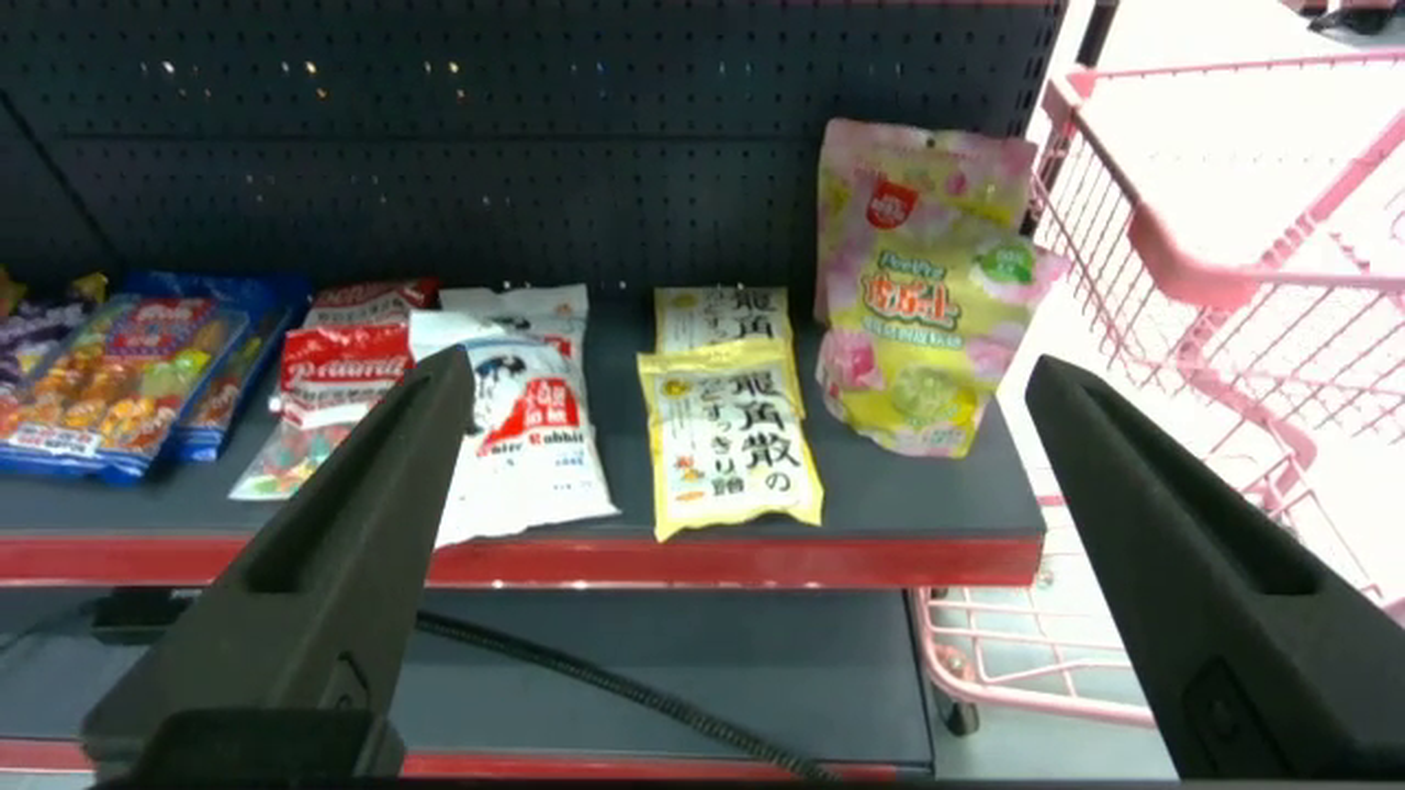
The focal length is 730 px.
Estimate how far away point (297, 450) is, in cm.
56.5
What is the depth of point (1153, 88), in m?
0.659
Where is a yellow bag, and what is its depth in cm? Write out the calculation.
Pixel: (729, 450)
Opposite edges: (651, 445), (799, 431)
Apparent size = sqrt((799 - 651)**2 + (445 - 431)**2) = 149 px
Real size ~ 11.8 cm
Distance = focal length * real size / apparent size = 730 * 11.8 / 149 = 57.8 cm
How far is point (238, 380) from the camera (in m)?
0.633
